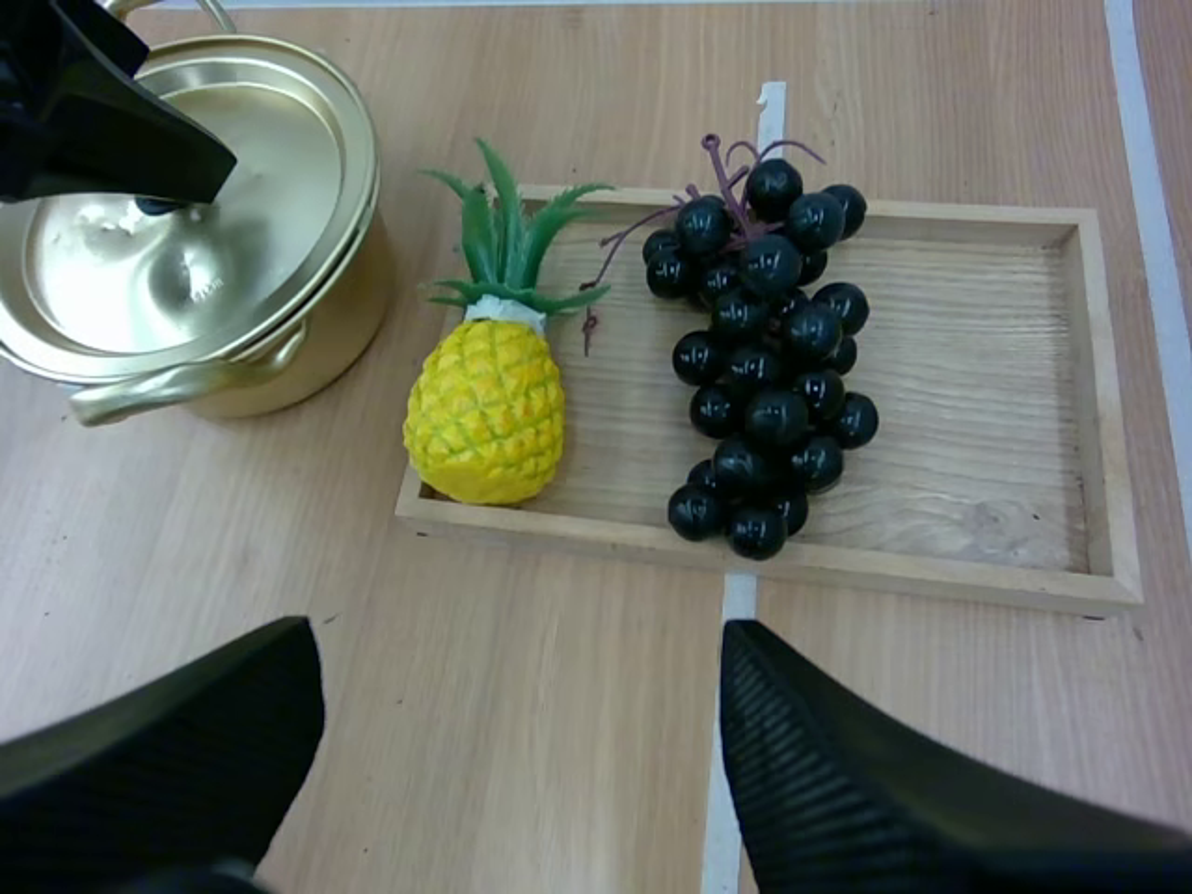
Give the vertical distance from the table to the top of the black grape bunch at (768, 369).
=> Its top is 7.0 cm up.
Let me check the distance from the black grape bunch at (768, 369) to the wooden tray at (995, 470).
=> Estimated: 10.1 cm.
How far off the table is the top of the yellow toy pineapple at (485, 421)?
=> It reaches 6.7 cm.
